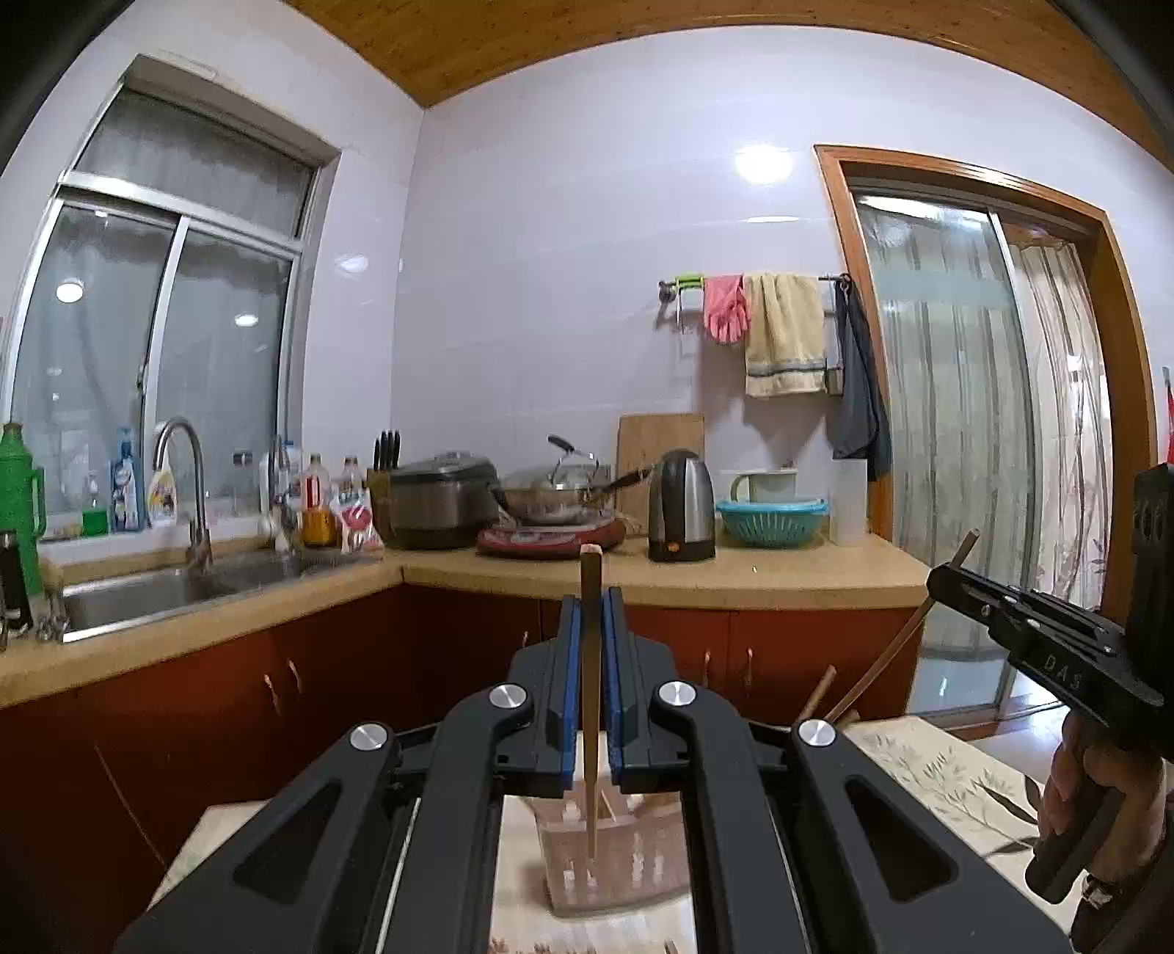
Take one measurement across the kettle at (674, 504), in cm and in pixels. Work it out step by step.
Actual size ≈ 13.8 cm
Opposite edges: (649, 505), (713, 504)
Size in the image = sqrt((713 - 649)^2 + (505 - 504)^2) = 64 px
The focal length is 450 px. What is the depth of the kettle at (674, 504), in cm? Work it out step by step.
Depth = focal length * actual size / size in the image = 450 * 13.8 / 64 = 97.0 cm
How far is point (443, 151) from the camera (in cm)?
154.2
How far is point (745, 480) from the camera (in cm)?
106.8
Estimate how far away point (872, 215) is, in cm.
119.8
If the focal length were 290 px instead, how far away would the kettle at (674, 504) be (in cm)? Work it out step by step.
Depth = focal length * actual size / size in the image = 290 * 13.8 / 64 = 62.5 cm
